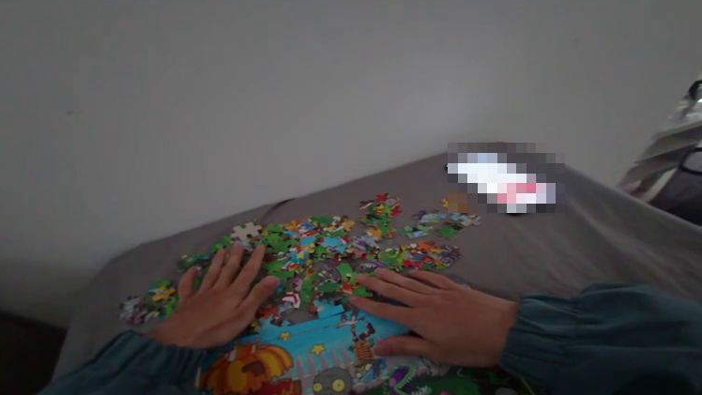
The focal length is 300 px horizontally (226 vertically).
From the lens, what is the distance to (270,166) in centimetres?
50.5

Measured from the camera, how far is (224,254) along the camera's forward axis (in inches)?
15.04

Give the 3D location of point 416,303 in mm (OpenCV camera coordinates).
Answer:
(60, 129, 261)

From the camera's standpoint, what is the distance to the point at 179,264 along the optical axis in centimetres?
39.6

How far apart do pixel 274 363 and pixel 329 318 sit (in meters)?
0.072

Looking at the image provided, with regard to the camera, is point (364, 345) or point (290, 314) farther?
point (290, 314)

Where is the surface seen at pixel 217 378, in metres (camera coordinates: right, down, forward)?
(-0.125, 0.225, 0.255)

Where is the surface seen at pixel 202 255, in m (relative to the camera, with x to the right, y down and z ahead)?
(-0.205, 0.107, 0.405)

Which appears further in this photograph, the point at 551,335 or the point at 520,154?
the point at 520,154

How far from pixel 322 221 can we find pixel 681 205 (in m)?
1.370

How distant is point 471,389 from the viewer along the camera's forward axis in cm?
21.6

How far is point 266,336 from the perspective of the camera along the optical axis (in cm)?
28.7

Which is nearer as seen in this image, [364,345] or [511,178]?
[364,345]

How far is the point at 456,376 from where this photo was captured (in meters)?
0.227

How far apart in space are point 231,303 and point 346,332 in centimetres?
12.2

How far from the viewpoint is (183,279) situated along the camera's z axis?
13.91 inches

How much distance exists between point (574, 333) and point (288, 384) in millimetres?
231

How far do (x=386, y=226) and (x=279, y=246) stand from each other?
0.486ft

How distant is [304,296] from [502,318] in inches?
7.98

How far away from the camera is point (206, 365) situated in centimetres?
26.9

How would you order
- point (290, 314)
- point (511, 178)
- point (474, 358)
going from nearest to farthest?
1. point (474, 358)
2. point (290, 314)
3. point (511, 178)

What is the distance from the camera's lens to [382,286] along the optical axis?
0.976 feet

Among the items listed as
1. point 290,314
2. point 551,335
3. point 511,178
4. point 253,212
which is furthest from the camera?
point 253,212
